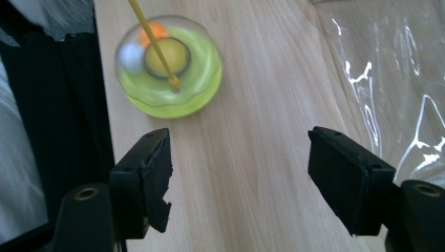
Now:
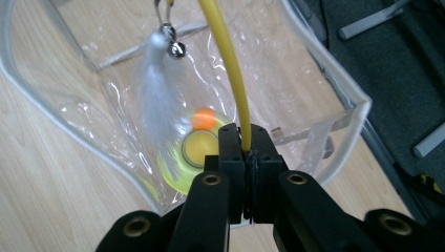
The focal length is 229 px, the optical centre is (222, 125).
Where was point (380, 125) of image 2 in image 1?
out of view
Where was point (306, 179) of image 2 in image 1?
on the gripper
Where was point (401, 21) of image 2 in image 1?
out of view
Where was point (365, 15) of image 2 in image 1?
out of view
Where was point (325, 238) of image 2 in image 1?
on the gripper
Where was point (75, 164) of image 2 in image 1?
[275, 102]
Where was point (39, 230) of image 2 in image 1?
[220, 169]
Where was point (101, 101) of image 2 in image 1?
[315, 38]
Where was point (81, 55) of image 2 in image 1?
out of view
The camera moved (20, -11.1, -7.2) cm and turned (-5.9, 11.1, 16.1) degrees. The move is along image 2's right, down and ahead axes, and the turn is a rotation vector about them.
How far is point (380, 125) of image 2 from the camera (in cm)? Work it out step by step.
Match in image 1: out of view, so can't triangulate
Depth by eye ≈ 127.7 cm
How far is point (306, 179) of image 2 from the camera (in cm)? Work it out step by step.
Match in image 1: it moves with the camera, so can't triangulate
Depth by eye ≈ 7.3 cm
